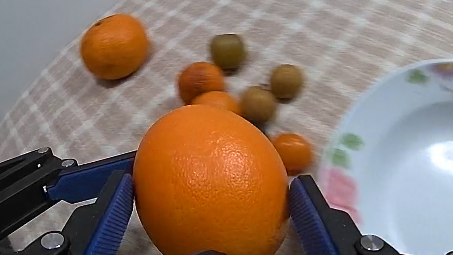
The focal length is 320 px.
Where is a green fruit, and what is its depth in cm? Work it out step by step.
Location: (227, 50)
Edge pixels: (226, 33), (228, 69)
Apparent size = √((228 − 226)² + (69 − 33)²) = 36 px
Actual size ≈ 3.1 cm
Depth = focal length × actual size / apparent size = 320 × 3.1 / 36 = 27.6 cm
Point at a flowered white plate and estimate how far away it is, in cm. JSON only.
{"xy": [449, 157], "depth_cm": 16.1}
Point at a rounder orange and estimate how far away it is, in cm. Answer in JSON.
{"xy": [210, 178], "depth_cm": 10.6}
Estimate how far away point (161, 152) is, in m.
0.12
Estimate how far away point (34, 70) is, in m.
0.39
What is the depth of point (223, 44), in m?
0.27
